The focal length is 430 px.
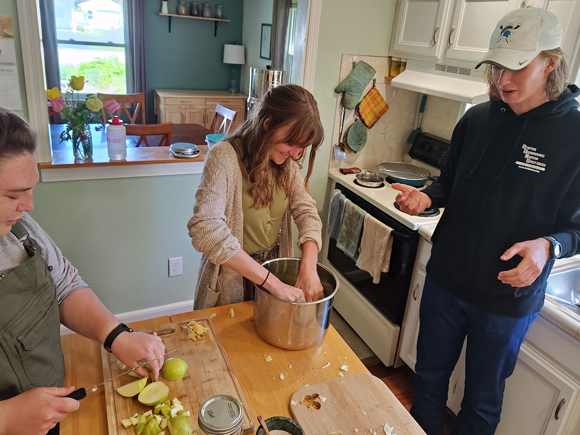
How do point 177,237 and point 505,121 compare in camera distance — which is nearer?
point 505,121

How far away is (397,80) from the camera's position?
2422mm

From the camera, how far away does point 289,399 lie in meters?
1.00

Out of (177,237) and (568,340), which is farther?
(177,237)

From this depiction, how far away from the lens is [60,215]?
6.80 feet

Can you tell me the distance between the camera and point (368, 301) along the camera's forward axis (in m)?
2.44

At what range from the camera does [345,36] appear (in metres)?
2.35

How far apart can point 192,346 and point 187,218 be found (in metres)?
1.40

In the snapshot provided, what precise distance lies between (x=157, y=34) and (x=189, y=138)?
9.74 ft

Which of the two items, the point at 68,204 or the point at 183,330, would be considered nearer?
the point at 183,330

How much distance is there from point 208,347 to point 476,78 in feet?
5.52

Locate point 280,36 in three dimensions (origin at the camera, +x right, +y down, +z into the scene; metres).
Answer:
(-0.11, -2.02, 4.85)

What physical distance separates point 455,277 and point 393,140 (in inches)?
55.4

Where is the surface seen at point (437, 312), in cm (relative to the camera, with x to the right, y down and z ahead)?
(54, 35, 161)

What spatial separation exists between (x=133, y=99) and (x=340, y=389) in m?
4.11

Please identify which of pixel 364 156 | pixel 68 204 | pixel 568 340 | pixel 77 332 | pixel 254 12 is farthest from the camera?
pixel 254 12

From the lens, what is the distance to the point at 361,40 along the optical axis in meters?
2.39

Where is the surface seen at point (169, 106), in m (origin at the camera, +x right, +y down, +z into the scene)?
(-1.56, -1.44, 5.58)

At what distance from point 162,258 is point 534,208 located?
1859 millimetres

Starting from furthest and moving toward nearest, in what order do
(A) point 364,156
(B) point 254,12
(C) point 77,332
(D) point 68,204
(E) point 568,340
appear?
(B) point 254,12
(A) point 364,156
(D) point 68,204
(E) point 568,340
(C) point 77,332

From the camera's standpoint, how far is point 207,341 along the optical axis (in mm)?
1127

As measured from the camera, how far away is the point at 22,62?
1.76 m

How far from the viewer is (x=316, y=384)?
3.41ft
